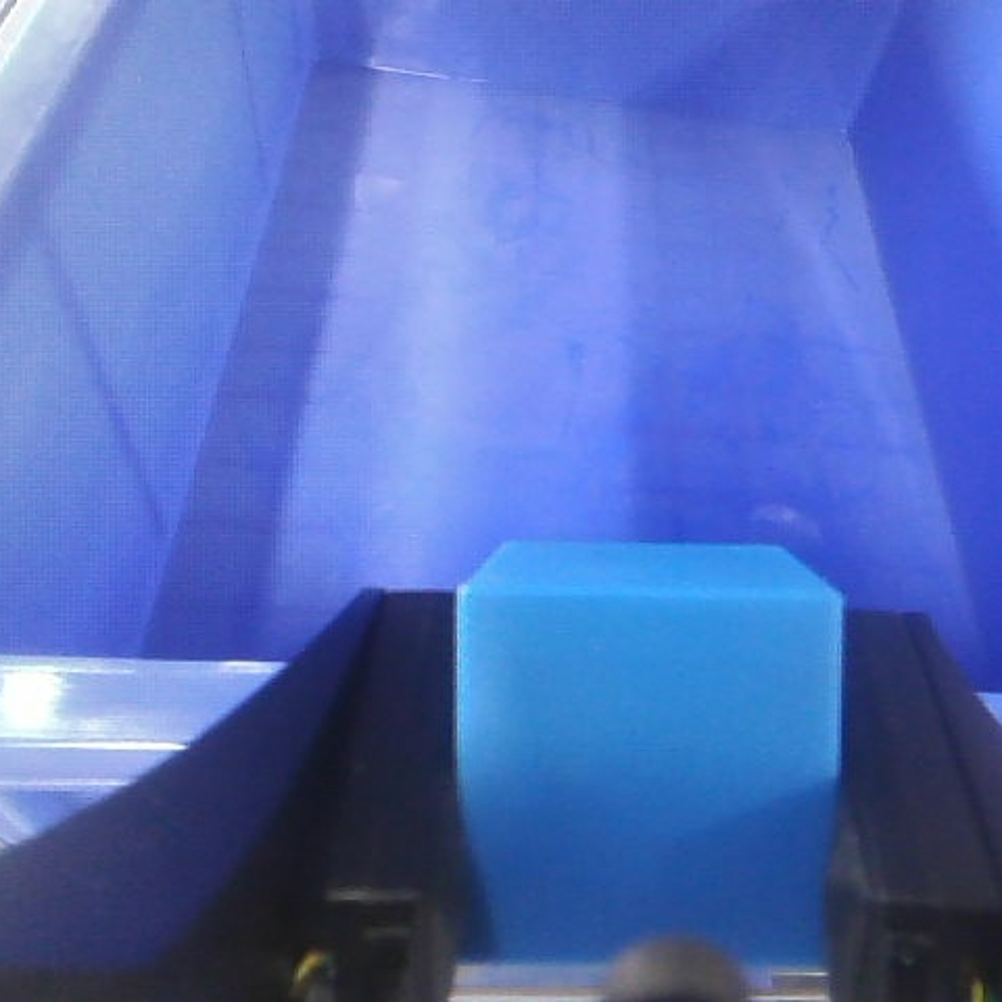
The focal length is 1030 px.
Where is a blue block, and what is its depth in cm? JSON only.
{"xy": [650, 687], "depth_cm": 8.9}
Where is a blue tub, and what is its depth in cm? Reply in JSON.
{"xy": [376, 291], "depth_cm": 47.4}
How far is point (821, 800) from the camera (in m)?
0.091
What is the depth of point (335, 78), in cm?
56.4
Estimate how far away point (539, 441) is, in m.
0.435
